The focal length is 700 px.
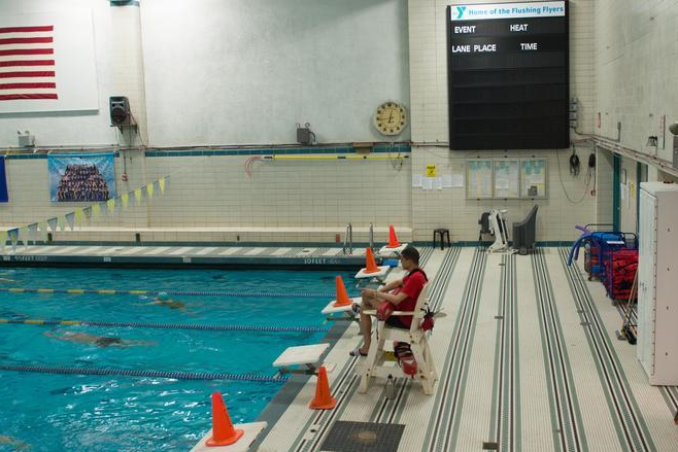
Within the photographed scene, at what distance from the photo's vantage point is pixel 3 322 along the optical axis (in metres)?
10.1

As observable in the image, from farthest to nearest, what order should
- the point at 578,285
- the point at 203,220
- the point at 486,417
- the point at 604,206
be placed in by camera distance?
the point at 203,220 → the point at 604,206 → the point at 578,285 → the point at 486,417

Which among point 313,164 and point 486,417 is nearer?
point 486,417

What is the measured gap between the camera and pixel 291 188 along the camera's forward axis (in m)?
13.7

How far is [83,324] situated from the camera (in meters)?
9.77

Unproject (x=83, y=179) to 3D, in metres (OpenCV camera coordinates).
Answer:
(-5.19, -0.96, 14.77)

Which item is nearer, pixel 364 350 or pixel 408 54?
pixel 364 350

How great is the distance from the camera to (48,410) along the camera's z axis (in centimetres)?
709

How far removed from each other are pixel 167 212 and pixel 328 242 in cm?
352

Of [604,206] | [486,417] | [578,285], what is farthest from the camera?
[604,206]

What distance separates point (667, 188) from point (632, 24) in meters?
3.26

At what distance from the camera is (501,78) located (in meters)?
11.6

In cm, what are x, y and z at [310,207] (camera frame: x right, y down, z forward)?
(-54, -37, 1367)

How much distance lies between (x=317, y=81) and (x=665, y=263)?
28.9ft

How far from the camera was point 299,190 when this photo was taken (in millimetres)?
13665

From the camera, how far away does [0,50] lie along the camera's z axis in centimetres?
1488

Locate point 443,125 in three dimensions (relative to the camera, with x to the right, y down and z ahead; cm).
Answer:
(188, -181, 1230)

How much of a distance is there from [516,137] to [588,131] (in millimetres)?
1275

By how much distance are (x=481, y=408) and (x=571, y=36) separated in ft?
26.2

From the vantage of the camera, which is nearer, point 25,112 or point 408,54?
point 408,54

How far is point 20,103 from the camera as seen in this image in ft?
49.4

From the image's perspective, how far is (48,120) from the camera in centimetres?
1495

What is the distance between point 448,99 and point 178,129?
5.51 m
